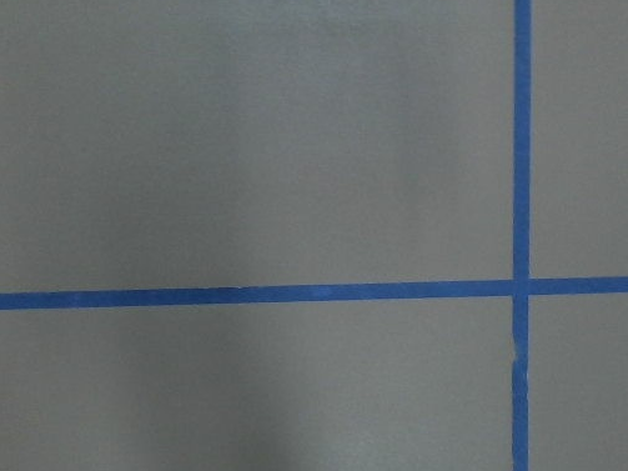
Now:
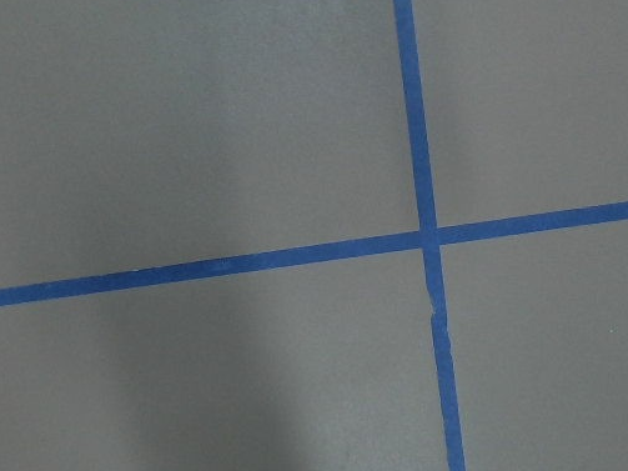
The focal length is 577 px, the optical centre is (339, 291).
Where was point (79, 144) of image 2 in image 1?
[201, 161]
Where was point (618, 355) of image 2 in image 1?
out of view
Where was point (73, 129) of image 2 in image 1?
[197, 146]
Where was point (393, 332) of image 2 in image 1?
[476, 373]
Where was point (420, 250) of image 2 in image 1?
[509, 298]
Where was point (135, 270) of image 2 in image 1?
[238, 286]
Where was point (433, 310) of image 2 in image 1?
[516, 356]
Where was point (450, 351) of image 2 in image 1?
[526, 396]
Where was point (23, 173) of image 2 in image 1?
[143, 182]
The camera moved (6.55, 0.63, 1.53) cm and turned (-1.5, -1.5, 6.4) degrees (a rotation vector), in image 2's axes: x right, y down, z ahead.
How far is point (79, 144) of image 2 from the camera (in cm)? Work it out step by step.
Match in image 1: (201, 161)
Lens distortion: small
With the camera's turn undone = (201, 161) rotated by (1.5, 1.5, -6.4) degrees = (202, 161)
Disparity in x = 202 - 79 = 123 px
Pixels from centre = 202 - 339 = -137 px
Depth = (focal length · move right - pixels from centre · move ahead) / disparity = (577 · 6.55 - (-137) · 1.53) / 123 = (3779.35 - (-209.61)) / 123 = 3988.96 / 123 = 32.4 cm
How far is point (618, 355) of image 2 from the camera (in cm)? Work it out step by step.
Match in image 1: out of view, so can't triangulate
Estimated depth ≈ 34.0 cm
